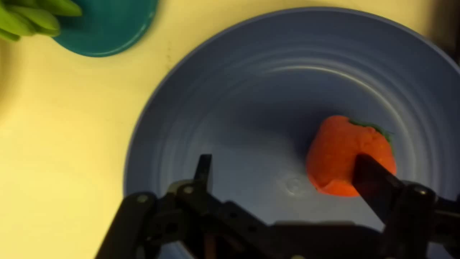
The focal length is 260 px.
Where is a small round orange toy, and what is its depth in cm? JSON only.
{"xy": [347, 137], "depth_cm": 16.2}
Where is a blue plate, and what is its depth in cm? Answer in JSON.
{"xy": [307, 64], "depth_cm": 19.4}
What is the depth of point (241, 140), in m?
0.21
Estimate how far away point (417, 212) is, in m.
0.09
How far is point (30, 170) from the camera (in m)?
0.23
